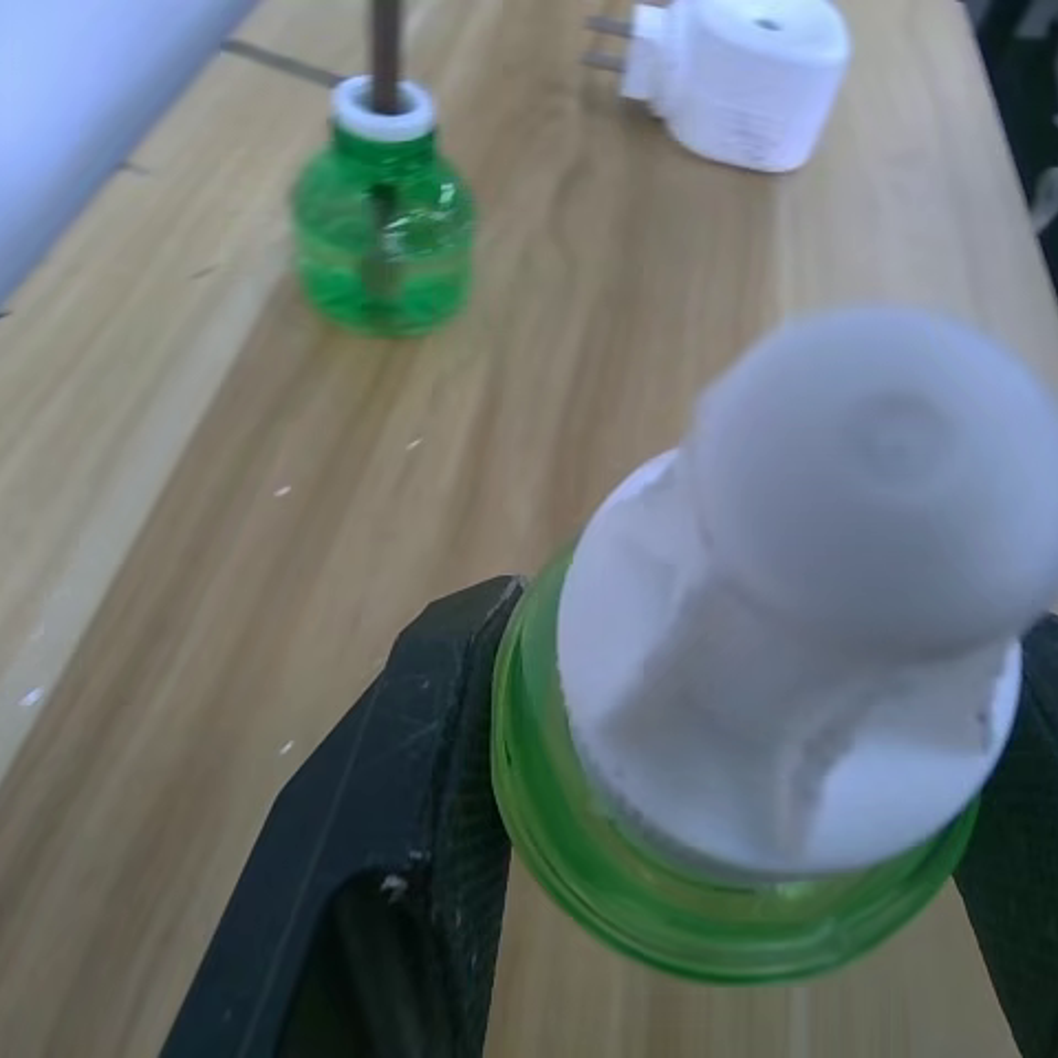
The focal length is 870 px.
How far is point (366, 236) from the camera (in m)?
0.205
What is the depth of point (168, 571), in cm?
16.6
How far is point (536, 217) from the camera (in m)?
0.265
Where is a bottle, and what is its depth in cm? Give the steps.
Pixel: (382, 208)
Edges: (382, 115), (382, 333)
Apparent size = 333 - 115 = 218 px
Physical size ≈ 5.0 cm
Distance from the camera = focal length × physical size / apparent size = 870 × 5.0 / 218 = 20.0 cm
